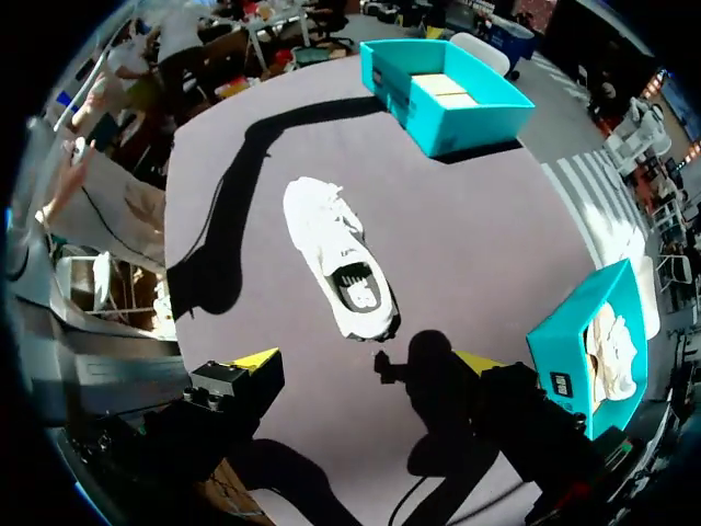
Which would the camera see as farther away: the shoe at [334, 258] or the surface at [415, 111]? surface at [415, 111]
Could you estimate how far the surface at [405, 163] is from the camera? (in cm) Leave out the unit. 43.8
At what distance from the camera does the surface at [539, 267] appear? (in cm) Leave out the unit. 38.3
